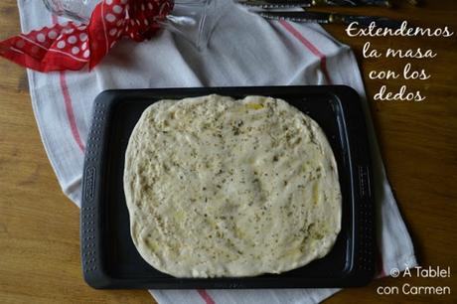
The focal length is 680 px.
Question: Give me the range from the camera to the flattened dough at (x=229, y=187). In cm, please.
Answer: 94.0 centimeters.

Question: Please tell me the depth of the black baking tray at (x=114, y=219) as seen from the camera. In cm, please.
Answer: 95.4 centimeters.

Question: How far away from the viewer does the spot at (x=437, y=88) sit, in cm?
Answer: 102.5 centimeters.

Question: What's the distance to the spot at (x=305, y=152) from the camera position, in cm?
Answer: 95.7 centimeters.

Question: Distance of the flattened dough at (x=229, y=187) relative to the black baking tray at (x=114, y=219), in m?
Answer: 0.168 meters.

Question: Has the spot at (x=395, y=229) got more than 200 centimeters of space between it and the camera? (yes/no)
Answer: No.

